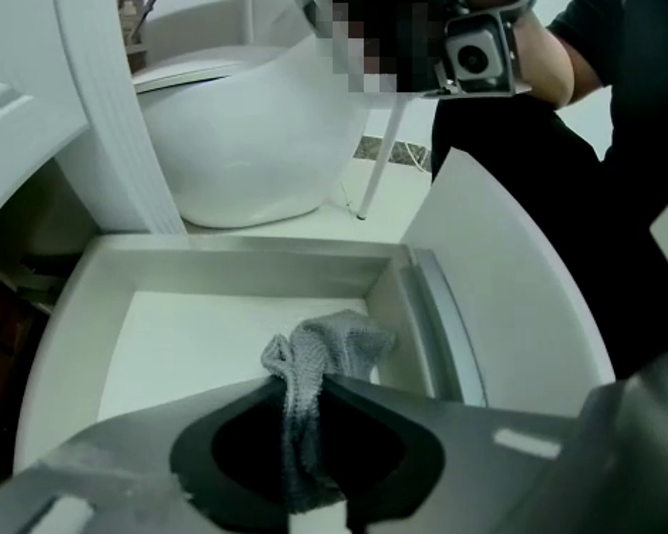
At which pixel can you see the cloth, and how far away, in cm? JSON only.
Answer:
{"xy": [323, 348], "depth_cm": 11.0}

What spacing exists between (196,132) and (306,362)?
46.7 cm

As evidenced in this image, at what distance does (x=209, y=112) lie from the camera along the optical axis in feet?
1.02

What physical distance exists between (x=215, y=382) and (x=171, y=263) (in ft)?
0.30

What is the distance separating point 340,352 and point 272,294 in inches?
3.04

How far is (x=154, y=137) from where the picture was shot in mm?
297

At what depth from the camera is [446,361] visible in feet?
0.35

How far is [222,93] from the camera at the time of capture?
11.59 inches

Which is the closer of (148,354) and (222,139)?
(148,354)

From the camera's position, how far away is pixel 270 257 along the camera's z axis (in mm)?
136

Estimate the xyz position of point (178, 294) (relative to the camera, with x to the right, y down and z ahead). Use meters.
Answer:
(-0.129, 0.024, 0.149)

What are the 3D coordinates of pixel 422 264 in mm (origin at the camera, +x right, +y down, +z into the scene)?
(55, -1, 131)

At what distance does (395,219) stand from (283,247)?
668mm

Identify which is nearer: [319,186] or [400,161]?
[319,186]

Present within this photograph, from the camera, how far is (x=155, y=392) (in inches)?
4.16

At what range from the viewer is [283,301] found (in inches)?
6.54

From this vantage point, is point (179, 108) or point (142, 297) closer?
point (142, 297)

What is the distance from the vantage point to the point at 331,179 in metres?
0.58
